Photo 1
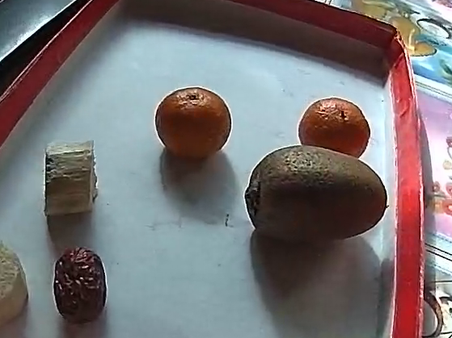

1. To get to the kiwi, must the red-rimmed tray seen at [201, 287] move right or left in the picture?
right
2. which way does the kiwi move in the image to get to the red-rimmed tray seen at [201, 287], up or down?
down
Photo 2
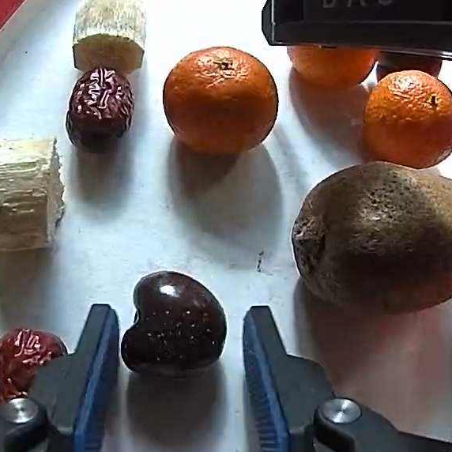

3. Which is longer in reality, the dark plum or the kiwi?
the kiwi
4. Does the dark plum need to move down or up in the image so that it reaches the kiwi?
up
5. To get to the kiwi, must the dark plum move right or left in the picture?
right
